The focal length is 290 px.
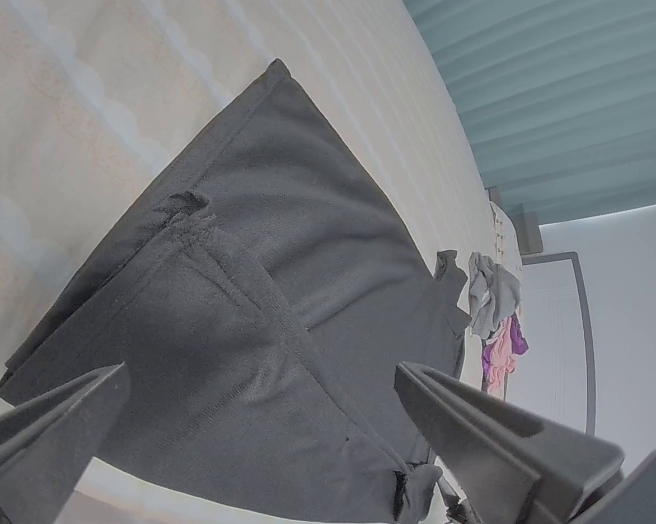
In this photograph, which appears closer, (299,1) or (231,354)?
(231,354)

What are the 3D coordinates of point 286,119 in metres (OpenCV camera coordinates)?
(-0.030, -0.113, 0.213)

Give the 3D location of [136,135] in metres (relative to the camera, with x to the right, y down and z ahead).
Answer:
(-0.100, -0.067, 0.123)

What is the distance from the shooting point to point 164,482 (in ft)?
0.39

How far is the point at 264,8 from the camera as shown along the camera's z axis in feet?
0.71

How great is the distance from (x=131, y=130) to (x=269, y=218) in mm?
102

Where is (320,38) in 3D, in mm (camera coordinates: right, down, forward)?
(2, -266, 292)

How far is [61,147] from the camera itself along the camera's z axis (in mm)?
91

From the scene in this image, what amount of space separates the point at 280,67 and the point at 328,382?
0.27 m

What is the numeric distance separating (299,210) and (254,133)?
6.5 centimetres

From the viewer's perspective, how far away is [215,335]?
0.486 ft

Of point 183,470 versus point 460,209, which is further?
point 460,209

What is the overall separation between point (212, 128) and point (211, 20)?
102 mm

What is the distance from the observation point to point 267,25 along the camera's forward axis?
0.709 ft

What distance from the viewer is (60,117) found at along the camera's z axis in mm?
89

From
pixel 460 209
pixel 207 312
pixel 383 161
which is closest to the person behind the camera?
pixel 207 312

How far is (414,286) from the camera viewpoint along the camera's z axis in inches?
15.36

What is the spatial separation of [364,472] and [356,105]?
0.41 m

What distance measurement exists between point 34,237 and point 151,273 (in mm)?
57

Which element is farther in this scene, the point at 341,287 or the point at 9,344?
the point at 341,287

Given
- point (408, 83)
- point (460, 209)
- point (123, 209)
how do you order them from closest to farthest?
point (123, 209), point (408, 83), point (460, 209)

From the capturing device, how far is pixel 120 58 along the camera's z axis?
0.11 m

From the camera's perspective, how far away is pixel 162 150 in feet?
0.45
